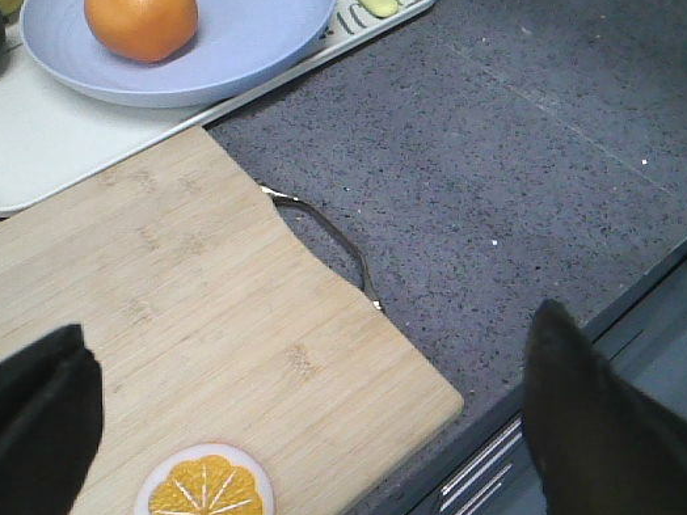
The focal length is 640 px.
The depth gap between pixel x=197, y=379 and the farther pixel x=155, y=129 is 11.5cm.
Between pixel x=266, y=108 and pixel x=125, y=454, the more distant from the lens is pixel x=266, y=108.
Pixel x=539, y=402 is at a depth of 10.2cm.
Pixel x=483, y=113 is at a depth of 43.2cm.
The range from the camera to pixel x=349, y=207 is 38.6cm.
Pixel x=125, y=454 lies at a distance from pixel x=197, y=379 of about 4.4cm.
